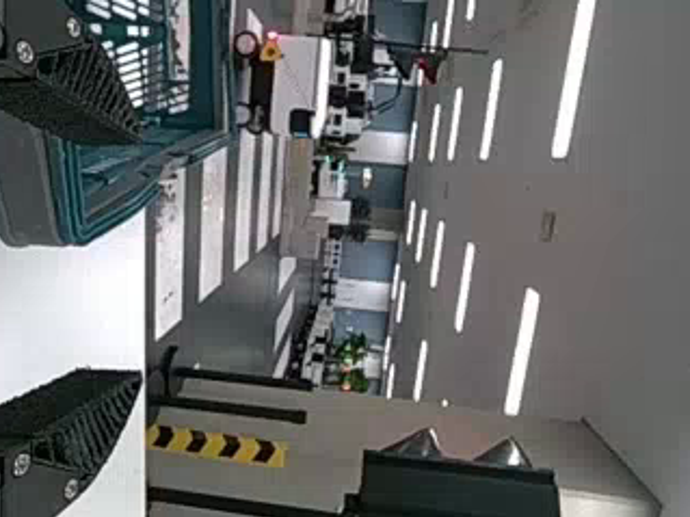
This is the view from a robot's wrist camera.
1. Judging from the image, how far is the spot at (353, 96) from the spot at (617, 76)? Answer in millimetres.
6470
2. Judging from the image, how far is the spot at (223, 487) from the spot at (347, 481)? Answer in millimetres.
683
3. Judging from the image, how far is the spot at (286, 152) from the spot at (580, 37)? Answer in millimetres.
3720
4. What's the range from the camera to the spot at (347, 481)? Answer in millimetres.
2485
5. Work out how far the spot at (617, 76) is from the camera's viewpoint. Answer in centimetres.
329.5
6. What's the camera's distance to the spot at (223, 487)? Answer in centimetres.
253.0
